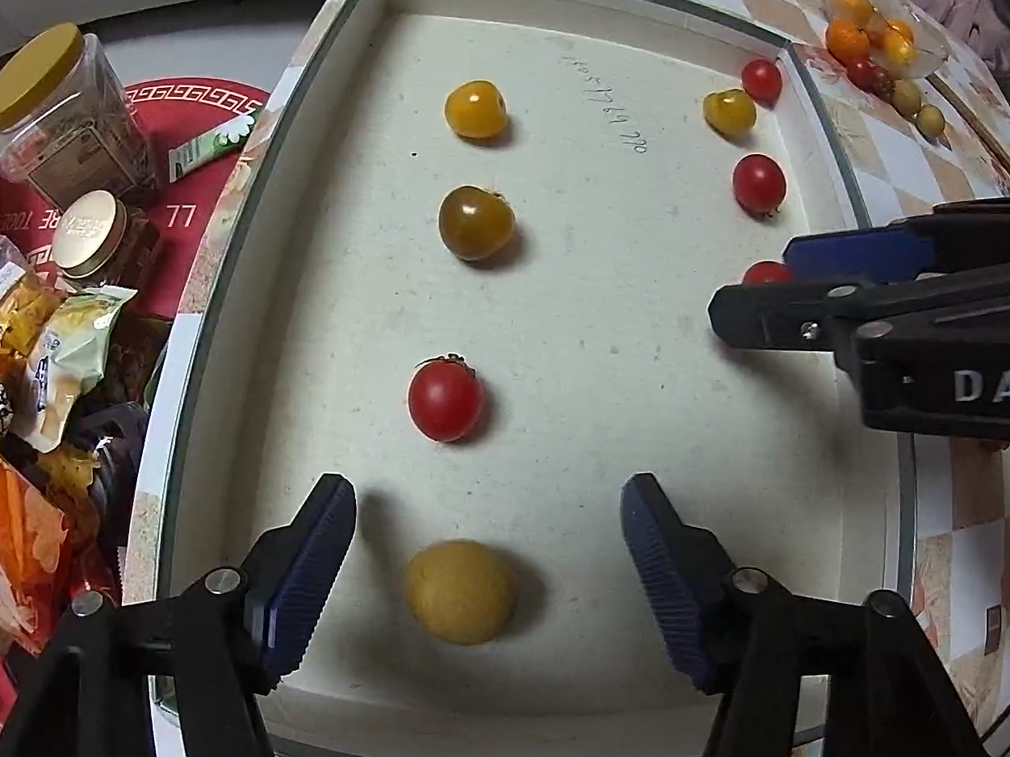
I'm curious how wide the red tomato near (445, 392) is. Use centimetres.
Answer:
I'd estimate 2.0 centimetres.
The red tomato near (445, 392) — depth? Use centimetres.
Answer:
Approximately 12.4 centimetres.
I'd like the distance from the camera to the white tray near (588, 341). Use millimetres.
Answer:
151 millimetres.
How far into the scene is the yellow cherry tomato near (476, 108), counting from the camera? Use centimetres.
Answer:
Maybe 15.9 centimetres.
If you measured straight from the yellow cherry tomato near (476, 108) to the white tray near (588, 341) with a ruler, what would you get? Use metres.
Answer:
It's about 0.089 metres.
